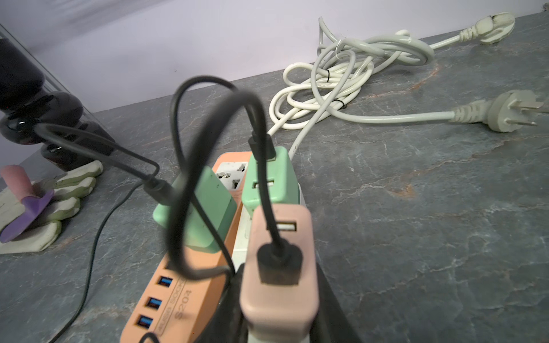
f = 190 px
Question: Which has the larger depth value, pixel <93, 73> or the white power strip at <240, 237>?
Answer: Pixel <93, 73>.

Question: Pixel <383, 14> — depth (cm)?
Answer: About 34.7 centimeters.

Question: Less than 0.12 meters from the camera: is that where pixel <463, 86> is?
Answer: No.

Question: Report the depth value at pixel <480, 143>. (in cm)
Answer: About 17.2 centimeters.

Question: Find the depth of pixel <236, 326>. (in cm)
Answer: About 6.2 centimeters.

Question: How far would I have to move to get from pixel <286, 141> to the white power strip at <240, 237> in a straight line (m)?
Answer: About 0.139 meters.

